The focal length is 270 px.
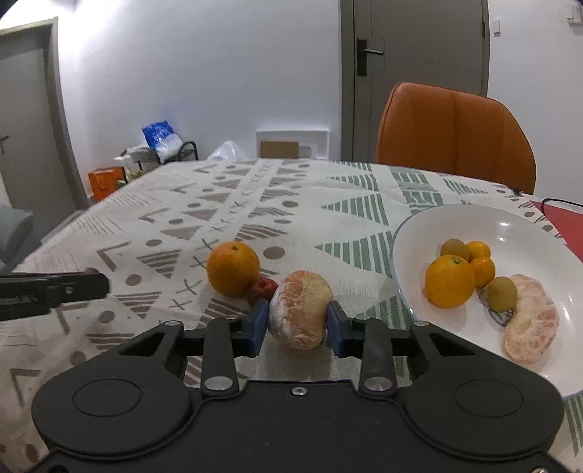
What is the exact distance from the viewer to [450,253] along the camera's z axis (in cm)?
19.7

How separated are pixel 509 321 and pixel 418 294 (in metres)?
0.08

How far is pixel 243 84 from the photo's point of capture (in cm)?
147.6

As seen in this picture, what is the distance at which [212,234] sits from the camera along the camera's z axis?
258 millimetres

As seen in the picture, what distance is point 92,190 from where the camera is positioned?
202.5 cm

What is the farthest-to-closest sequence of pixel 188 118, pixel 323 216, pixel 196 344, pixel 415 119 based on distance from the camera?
pixel 188 118 → pixel 415 119 → pixel 323 216 → pixel 196 344

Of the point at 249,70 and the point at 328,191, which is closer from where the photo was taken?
the point at 328,191

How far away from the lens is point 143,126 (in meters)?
1.74

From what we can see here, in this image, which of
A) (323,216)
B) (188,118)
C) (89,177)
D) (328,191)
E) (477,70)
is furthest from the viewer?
(89,177)

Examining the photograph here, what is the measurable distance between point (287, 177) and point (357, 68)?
4.296ft

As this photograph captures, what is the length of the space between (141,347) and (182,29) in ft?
6.67

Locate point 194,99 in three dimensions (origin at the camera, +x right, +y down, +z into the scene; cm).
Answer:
(-71.6, -95.8, 157.2)

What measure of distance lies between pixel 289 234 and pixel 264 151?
4.911 ft

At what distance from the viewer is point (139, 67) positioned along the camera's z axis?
4.810 ft

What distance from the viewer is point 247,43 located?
51.86 inches

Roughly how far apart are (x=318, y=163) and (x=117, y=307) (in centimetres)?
36.3

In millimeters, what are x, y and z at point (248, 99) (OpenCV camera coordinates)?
(-323, -883, 1526)

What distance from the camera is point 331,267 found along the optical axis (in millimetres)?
218

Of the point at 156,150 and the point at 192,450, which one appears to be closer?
the point at 192,450

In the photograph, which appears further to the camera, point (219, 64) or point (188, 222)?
point (219, 64)

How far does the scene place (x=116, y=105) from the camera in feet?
5.45

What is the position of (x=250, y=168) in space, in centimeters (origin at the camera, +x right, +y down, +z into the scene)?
(-8.1, -11.9, 43.5)

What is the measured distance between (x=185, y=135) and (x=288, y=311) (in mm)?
1966
